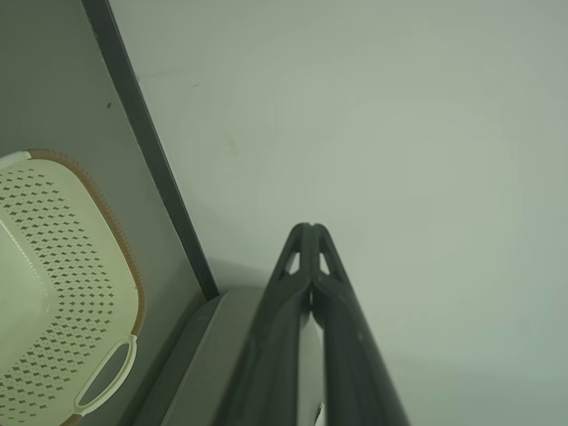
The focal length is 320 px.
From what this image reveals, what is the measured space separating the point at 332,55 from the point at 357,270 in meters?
0.465

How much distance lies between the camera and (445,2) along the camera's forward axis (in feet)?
1.531

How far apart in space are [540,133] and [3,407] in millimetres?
900

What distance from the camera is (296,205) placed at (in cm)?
69.3

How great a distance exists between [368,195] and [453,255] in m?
0.228

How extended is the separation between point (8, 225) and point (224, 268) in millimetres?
469

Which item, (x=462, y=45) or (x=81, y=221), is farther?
(x=462, y=45)

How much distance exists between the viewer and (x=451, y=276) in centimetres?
67.1

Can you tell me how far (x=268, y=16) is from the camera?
525 millimetres

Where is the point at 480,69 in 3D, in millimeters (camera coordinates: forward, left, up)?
(495, -321, 236)

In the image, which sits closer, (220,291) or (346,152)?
(346,152)

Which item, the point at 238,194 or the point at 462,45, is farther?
the point at 238,194

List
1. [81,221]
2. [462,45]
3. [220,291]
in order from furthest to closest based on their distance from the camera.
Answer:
[220,291] > [462,45] > [81,221]

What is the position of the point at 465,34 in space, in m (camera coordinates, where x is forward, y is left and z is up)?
(0.475, -0.285, 0.280)

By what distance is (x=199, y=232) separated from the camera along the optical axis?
0.772 metres

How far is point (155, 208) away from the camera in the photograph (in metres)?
0.728

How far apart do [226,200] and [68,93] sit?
0.336 m

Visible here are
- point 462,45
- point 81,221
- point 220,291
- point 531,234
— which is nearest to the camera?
point 81,221

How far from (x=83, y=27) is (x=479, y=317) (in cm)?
98.8

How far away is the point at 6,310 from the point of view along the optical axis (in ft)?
1.428

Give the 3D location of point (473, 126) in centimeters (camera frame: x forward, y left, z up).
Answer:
(53.7, -33.6, 15.4)

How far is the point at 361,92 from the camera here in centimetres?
56.0

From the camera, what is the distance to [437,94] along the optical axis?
53.0 cm
